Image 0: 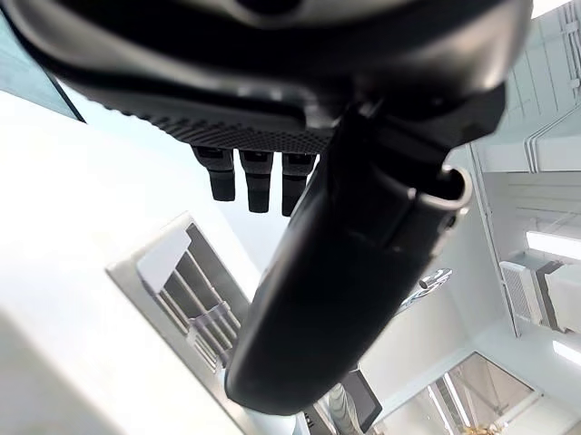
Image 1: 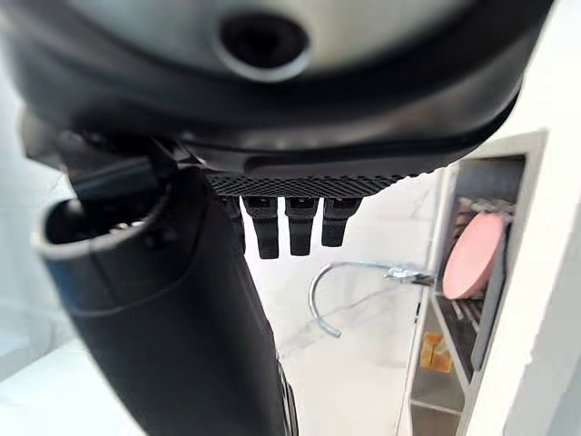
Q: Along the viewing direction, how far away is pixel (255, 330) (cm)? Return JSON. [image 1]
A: {"value_cm": 7.5}
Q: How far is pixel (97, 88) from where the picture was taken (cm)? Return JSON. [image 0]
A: {"value_cm": 5.1}
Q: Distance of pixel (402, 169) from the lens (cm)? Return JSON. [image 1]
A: {"value_cm": 7.0}
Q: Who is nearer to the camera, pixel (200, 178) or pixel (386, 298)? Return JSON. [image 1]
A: {"value": "pixel (200, 178)"}
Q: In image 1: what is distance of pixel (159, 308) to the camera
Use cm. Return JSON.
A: {"value_cm": 5.3}
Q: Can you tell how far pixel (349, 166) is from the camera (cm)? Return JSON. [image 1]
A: {"value_cm": 6.9}
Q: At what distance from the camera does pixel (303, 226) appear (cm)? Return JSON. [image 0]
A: {"value_cm": 6.4}
